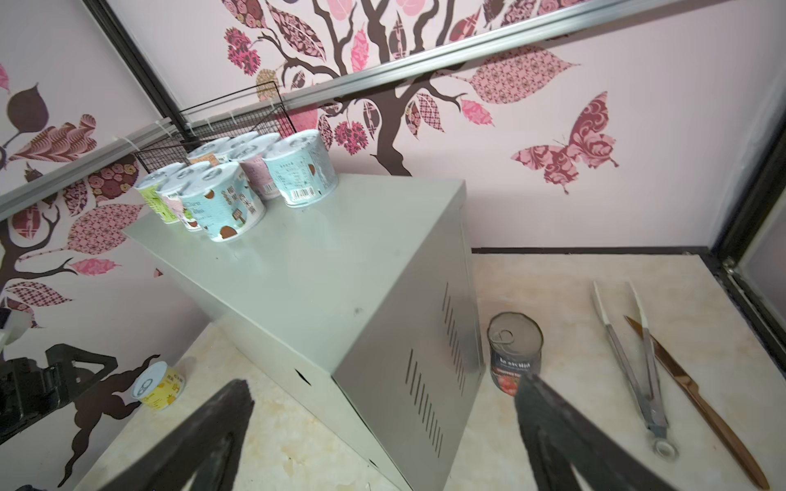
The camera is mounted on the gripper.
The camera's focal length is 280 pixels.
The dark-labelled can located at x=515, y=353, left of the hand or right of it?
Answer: right
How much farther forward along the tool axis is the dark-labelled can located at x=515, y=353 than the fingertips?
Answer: 20.5 cm
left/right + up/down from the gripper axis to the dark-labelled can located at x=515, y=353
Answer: right 18.7 cm / down 22.2 cm
